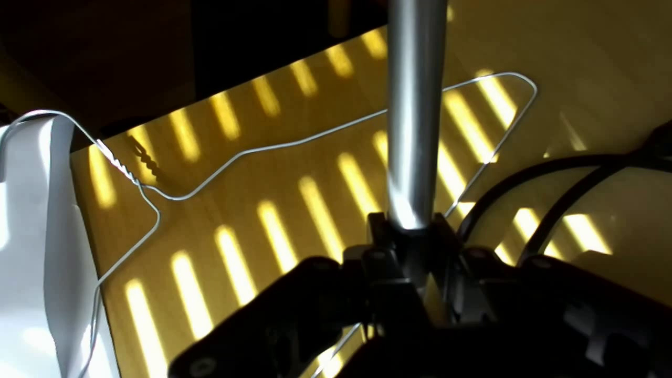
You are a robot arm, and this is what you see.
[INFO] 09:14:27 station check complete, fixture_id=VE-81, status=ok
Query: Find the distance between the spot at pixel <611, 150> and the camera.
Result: 25.0 cm.
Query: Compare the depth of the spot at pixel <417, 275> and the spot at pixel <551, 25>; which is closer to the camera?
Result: The spot at pixel <417, 275>.
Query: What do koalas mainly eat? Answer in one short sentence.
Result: Koalas mainly eat eucalyptus leaves.
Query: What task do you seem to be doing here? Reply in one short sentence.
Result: I might be handling the bent wire hanger, but the photo doesn't make the task certain.
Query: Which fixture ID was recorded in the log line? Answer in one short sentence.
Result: The recorded fixture ID is VE-81.
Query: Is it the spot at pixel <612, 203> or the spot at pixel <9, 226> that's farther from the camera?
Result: The spot at pixel <612, 203>.
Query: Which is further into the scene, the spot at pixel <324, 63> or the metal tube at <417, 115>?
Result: The spot at pixel <324, 63>.
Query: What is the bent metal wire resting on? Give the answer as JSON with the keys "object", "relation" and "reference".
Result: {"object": "bent metal wire", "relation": "on", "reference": "yellowish-brown flat surface"}
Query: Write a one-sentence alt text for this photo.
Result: A wire coat hanger shape lies across a sunlit, striped surface behind an upright silver tube and dark mechanical parts.
